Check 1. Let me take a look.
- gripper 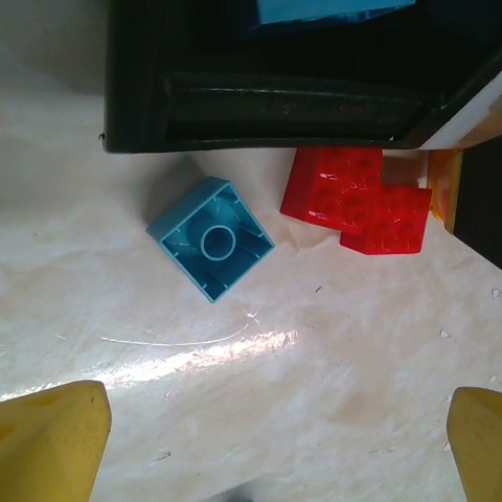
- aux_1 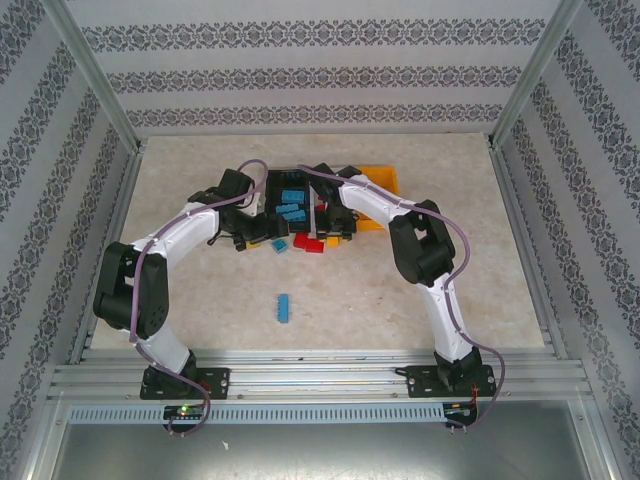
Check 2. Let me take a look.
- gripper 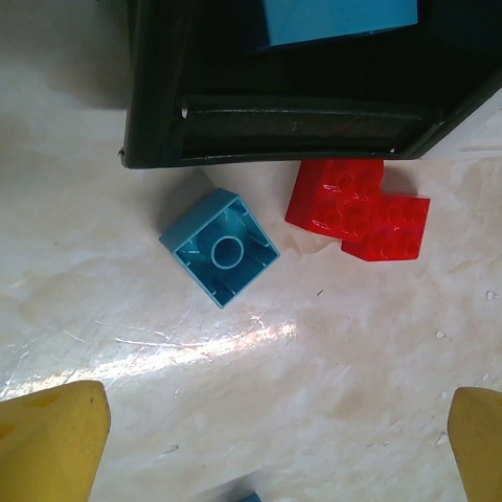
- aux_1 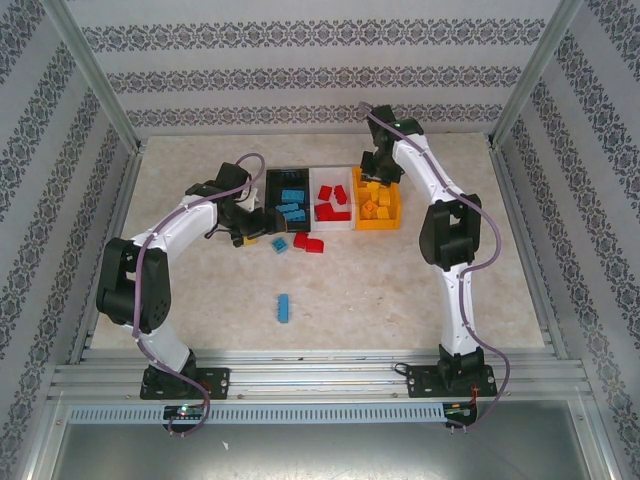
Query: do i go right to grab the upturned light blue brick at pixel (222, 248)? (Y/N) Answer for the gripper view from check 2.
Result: N
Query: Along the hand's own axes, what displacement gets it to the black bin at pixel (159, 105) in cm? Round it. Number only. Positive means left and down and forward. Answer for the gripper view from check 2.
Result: +3, -6, +4
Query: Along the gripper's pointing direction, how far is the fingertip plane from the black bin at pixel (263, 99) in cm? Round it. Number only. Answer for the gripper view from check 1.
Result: 6
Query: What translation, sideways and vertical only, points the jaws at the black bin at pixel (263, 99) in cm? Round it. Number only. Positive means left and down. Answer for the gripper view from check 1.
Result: +1, -6
